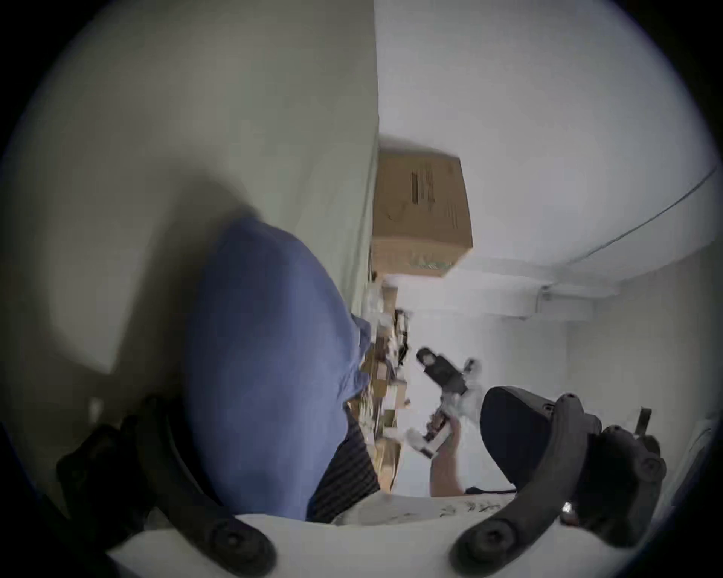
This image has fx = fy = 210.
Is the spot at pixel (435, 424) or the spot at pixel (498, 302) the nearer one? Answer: The spot at pixel (435, 424)
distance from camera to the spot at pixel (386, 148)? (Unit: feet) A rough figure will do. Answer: About 3 ft
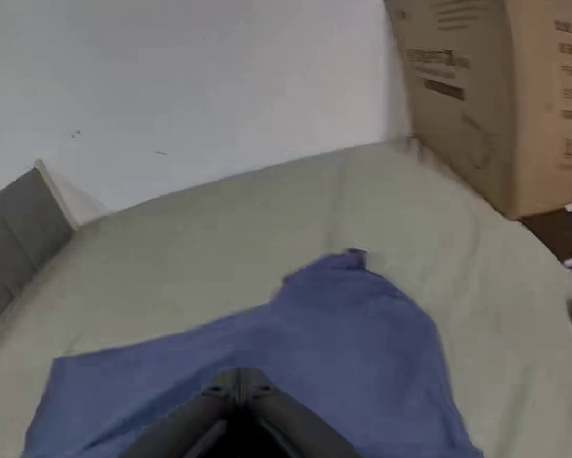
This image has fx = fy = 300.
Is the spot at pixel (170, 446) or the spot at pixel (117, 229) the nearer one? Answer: The spot at pixel (170, 446)
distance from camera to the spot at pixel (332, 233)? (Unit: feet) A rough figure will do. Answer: About 2 ft
